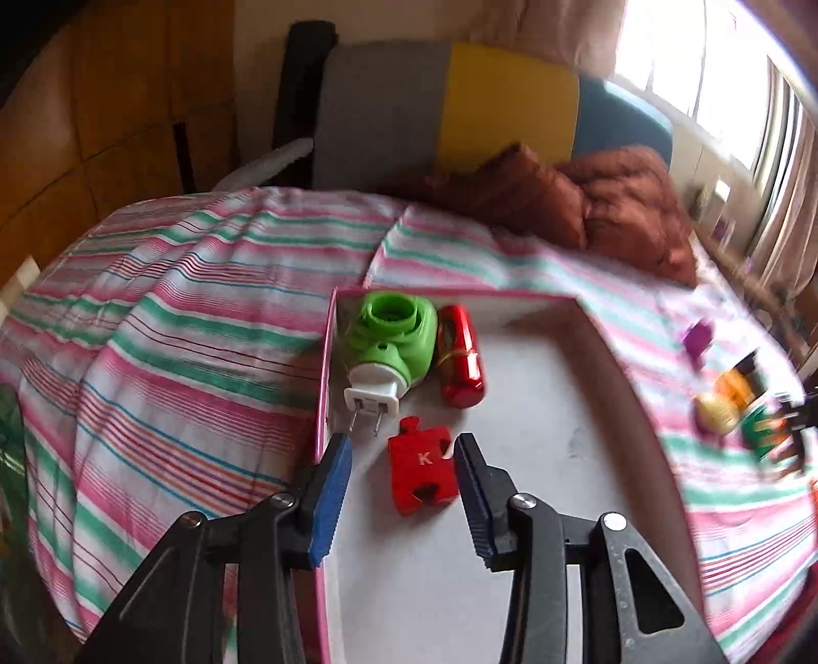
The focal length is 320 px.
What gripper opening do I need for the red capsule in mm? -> Probably around 24 mm.
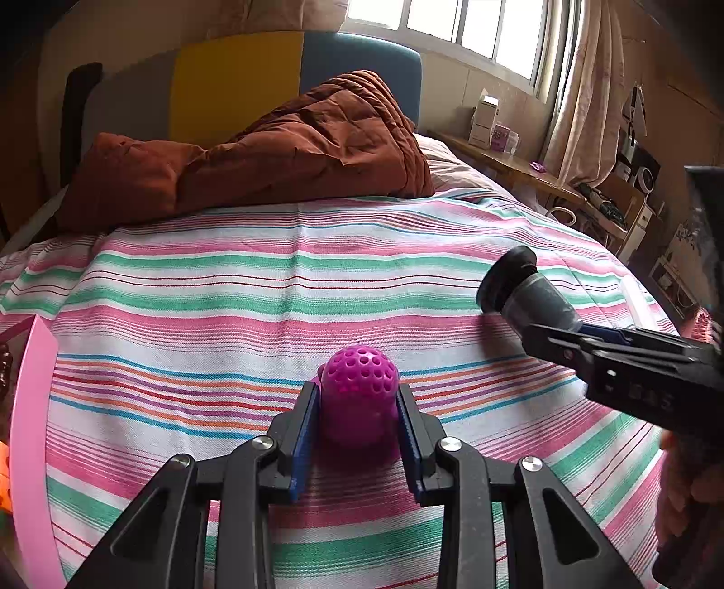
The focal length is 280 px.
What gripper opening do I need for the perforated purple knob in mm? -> Probably around 28 mm.
